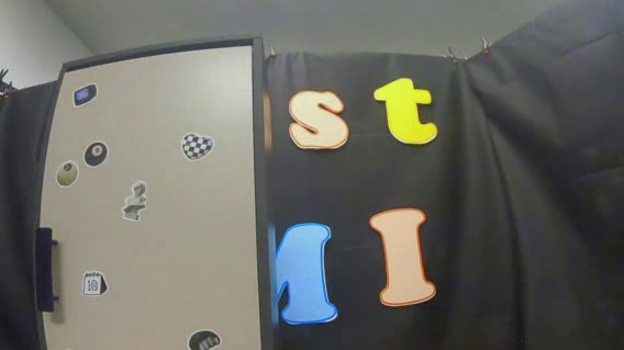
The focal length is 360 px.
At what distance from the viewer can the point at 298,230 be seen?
93.5 cm

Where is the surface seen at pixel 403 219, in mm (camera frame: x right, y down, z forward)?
(257, 136, 942)

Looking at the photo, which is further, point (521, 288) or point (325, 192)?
point (325, 192)

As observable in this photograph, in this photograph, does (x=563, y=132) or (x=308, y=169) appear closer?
(x=563, y=132)

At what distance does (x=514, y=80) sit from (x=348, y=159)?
593 mm

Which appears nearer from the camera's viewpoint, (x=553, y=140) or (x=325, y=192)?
(x=553, y=140)

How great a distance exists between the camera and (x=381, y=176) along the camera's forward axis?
39.43 inches

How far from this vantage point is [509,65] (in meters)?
0.925

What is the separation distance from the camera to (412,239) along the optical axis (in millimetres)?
918

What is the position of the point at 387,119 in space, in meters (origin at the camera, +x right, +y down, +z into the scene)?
(0.240, -0.205, 1.085)

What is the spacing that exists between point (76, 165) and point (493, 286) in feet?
3.105

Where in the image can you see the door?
(162,257)

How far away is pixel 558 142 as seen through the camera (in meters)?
0.712

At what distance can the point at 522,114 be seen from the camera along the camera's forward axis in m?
0.835

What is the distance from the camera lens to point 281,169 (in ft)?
3.303

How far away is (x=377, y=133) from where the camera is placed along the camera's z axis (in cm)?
106.4

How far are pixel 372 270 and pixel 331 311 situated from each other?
165 millimetres

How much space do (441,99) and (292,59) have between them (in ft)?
1.750
